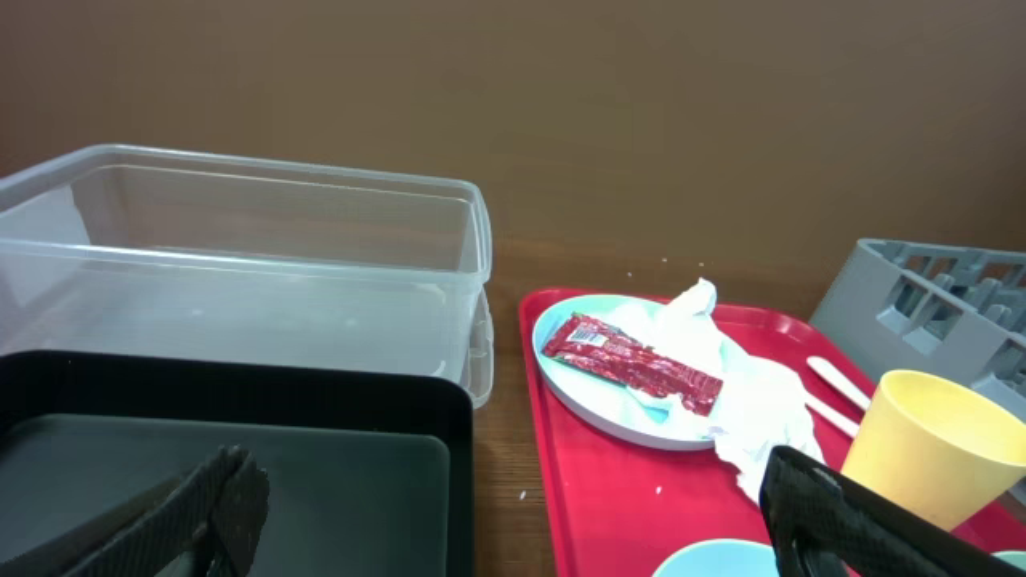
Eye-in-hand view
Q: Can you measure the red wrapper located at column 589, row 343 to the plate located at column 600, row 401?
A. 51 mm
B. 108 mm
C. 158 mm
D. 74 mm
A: A. 51 mm
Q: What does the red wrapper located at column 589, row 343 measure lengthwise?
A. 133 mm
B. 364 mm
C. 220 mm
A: A. 133 mm
